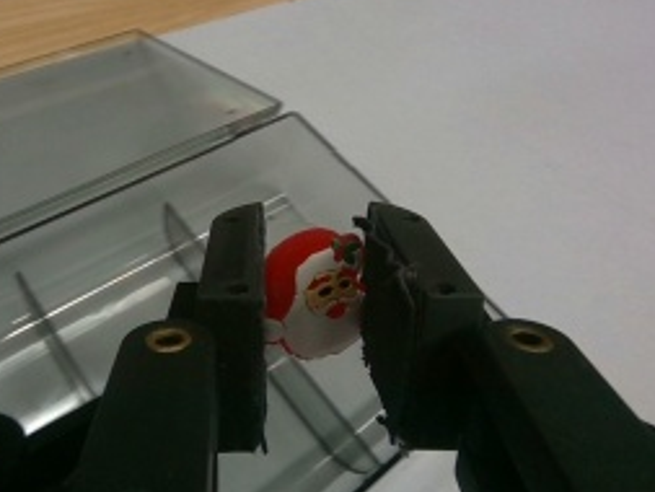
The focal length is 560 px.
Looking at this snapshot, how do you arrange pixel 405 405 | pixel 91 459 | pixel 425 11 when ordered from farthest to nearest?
pixel 425 11
pixel 405 405
pixel 91 459

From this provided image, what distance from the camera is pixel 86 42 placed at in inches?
12.14

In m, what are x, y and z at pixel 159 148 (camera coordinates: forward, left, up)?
(0.248, 0.077, 0.044)

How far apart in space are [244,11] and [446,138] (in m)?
0.142

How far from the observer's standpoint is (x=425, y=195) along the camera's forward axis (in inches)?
11.09

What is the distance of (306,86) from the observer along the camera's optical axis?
12.01 inches

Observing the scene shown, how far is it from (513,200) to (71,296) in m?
0.216

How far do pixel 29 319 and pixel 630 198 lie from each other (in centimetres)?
30.3

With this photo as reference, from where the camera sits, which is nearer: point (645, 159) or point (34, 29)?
point (34, 29)

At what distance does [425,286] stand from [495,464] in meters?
0.022

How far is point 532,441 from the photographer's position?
0.058 meters

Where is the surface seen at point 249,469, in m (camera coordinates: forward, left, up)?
(0.186, 0.026, -0.074)

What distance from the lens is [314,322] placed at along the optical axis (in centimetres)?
8.8

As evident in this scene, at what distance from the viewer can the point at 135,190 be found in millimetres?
231

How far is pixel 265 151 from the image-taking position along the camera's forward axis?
0.870 ft

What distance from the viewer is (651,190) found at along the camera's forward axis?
33.0cm

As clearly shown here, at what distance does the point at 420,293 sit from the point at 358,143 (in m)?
0.223

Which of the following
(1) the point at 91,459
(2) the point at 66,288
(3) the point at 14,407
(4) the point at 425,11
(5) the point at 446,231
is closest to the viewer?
(1) the point at 91,459

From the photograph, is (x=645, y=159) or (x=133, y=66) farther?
(x=645, y=159)

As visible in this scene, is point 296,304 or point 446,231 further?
point 446,231

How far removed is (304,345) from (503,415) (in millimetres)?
34

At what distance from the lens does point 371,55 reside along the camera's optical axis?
0.336 metres

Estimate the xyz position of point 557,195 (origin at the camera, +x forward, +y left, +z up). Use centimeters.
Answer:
(30.7, -11.8, 2.7)
